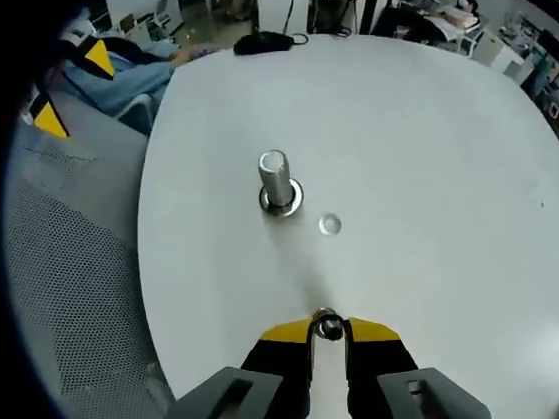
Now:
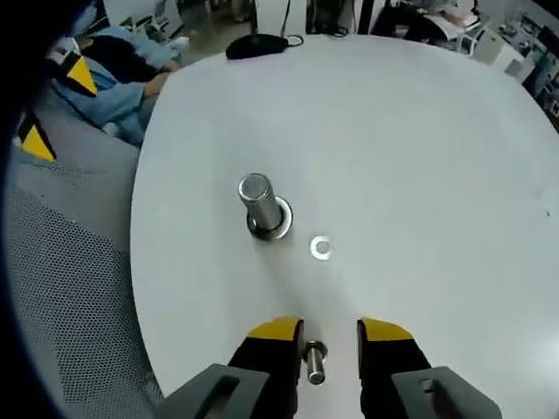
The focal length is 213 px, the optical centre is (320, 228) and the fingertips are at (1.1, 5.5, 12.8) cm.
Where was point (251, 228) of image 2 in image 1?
[263, 204]
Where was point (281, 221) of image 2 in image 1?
[292, 198]
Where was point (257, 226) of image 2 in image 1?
[269, 202]
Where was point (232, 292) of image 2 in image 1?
[242, 270]
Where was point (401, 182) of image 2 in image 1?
[402, 170]
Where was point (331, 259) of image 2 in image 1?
[338, 236]
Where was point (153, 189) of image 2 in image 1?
[163, 173]
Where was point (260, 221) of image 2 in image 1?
[273, 197]
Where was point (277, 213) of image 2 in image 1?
[289, 191]
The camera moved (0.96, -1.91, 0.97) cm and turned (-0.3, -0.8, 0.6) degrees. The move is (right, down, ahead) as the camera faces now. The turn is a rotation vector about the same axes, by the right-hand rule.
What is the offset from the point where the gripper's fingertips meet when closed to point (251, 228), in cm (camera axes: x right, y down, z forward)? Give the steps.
In image 1: (263, 204)
Lens distortion: small
Without the rotation = (263, 204) rotated by (0.3, 0.8, -0.6) degrees = (266, 204)
Parallax in y = 204 - 228 = -24 px
Pixels from centre = 204 - 228 = -24 px
Depth = (focal length × move down - pixels from centre × move ahead) / parallax = (213 × (-1.91) - (-24) × 0.97) / (-24) = (-406.83 - (-23.28)) / (-24) = -383.55 / (-24) = 16.0 cm
Right of the camera ≈ -5.4 cm
Down from the camera ≈ 0.0 cm
Offset = (right, down, depth) - fingertips = (-5.4, 0.0, 16.0) - (1.1, 5.5, 12.8) = (-6.5, -5.5, 3.2) cm
Between the fingers? no
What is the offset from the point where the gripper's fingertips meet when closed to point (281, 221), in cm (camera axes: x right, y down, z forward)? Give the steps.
In image 1: (292, 198)
Lens distortion: small
Without the rotation = (292, 198) rotated by (0.3, 0.8, -0.6) degrees = (295, 197)
Parallax in y = 197 - 221 = -24 px
Pixels from centre = 197 - 228 = -31 px
Depth = (focal length × move down - pixels from centre × move ahead) / parallax = (213 × (-1.91) - (-31) × 0.97) / (-24) = (-406.83 - (-30.07)) / (-24) = -376.76 / (-24) = 15.7 cm
Right of the camera = (x - centre x) × depth / focal length = (281 - 320) × 15.7 / 213 = -2.9 cm
Down from the camera = (y - centre y) × depth / focal length = (221 - 228) × 15.7 / 213 = -0.5 cm
Offset = (right, down, depth) - fingertips = (-2.9, -0.5, 15.7) - (1.1, 5.5, 12.8) = (-4.0, -6.0, 2.9) cm
Between the fingers? no
